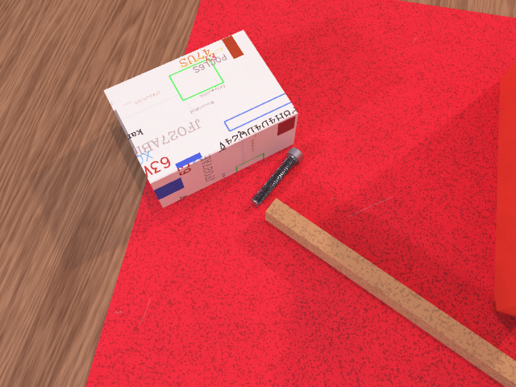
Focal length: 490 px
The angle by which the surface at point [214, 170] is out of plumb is 0°.
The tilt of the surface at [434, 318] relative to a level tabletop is 0°.
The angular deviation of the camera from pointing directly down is 22°.
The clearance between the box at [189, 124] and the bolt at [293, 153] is 0.5 centimetres.
